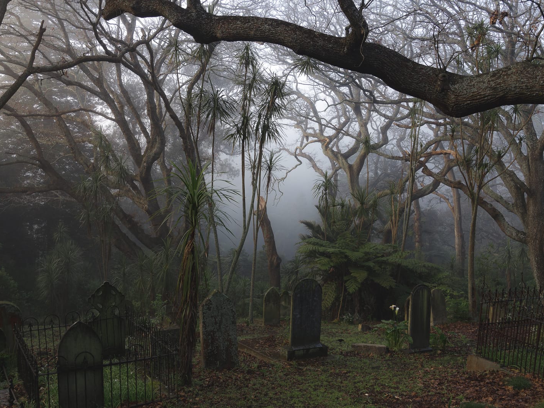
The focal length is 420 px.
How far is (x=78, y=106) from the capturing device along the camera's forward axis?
21.2 metres

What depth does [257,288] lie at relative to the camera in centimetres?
1654

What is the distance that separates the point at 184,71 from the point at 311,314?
27.0 meters

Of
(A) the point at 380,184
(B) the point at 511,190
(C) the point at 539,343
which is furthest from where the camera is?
(A) the point at 380,184

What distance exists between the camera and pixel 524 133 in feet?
41.4

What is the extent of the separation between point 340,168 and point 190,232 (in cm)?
1742

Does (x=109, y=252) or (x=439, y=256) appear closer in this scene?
(x=109, y=252)

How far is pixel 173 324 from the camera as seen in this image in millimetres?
7631

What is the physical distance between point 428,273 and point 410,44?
11224mm

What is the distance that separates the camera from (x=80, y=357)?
444 cm

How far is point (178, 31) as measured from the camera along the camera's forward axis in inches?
593

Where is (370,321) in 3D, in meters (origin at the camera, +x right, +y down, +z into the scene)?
(2.61, 3.10, 11.09)

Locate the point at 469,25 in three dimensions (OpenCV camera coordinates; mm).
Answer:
(6109, -5524, 13046)

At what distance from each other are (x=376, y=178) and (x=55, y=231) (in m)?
23.2

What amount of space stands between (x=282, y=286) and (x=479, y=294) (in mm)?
6745

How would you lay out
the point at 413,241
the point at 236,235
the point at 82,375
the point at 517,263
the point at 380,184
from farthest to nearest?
the point at 236,235
the point at 380,184
the point at 413,241
the point at 517,263
the point at 82,375

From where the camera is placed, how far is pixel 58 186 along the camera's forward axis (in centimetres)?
1391

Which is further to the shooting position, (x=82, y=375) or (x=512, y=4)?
(x=512, y=4)

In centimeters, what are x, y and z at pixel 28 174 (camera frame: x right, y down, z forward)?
(-1044, -128, 1757)

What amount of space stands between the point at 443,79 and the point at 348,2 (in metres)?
1.45

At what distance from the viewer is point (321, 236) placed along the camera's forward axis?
43.6 feet

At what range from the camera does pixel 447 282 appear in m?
12.0

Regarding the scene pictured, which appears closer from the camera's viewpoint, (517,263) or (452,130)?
(452,130)
